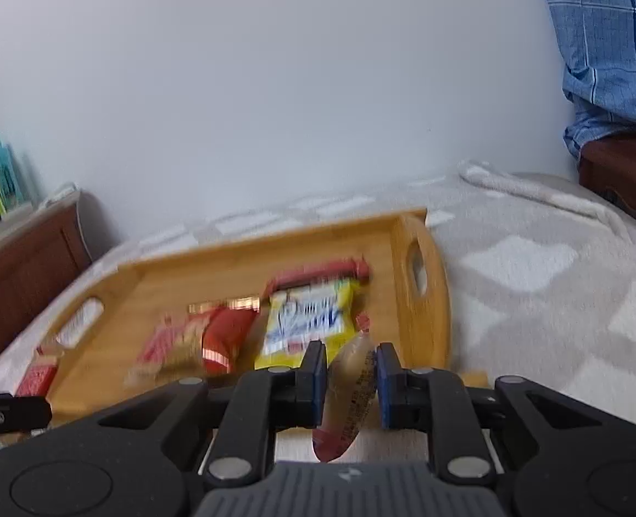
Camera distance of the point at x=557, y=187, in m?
0.508 m.
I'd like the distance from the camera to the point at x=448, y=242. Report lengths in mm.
395 mm.
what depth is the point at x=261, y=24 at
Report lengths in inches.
23.8 in.
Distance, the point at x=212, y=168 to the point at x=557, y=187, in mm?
582 mm.
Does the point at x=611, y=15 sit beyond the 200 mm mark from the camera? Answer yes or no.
Yes.
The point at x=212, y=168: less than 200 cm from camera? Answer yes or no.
Yes.
